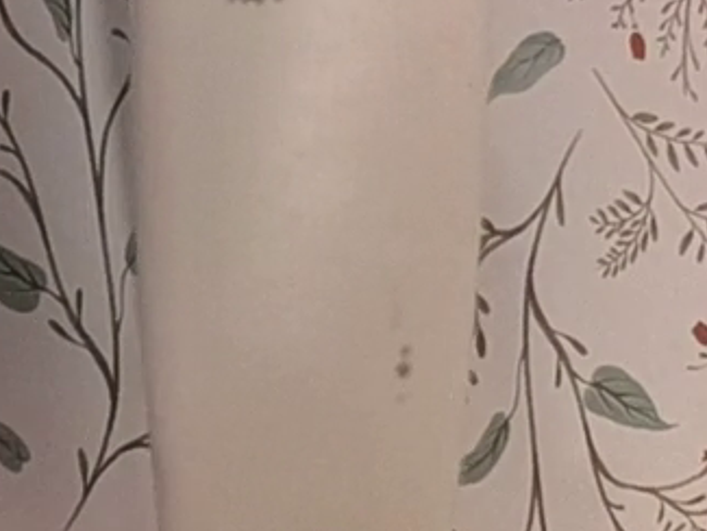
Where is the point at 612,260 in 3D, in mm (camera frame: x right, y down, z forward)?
(73, -1, 202)

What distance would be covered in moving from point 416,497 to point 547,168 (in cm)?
14.7

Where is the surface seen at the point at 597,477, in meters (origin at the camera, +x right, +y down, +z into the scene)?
(0.071, 0.062, 0.204)

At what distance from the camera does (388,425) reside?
6.4 cm

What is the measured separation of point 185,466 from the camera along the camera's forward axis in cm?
6.0

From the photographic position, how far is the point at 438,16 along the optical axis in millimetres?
55

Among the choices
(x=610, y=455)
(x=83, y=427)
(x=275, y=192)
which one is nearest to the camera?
(x=275, y=192)

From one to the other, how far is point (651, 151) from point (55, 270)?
0.553 feet

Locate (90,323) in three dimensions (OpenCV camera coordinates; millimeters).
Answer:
(-67, 16, 183)

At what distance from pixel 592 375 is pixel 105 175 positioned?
0.143 m

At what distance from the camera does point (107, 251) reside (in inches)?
7.20

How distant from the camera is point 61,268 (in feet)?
0.595

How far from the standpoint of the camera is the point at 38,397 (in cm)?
18.1

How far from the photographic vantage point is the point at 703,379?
0.208m

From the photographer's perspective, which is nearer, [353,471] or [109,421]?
[353,471]

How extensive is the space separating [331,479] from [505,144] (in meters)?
0.148

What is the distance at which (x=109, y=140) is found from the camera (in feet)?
0.597

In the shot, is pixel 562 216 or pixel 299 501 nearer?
pixel 299 501

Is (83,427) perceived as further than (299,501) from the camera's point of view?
Yes

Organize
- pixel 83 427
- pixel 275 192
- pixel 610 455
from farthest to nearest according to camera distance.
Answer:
pixel 610 455 > pixel 83 427 > pixel 275 192

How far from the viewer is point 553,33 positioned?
19.8 centimetres

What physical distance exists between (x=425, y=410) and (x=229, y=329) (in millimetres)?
19

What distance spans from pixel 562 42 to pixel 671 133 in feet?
0.141
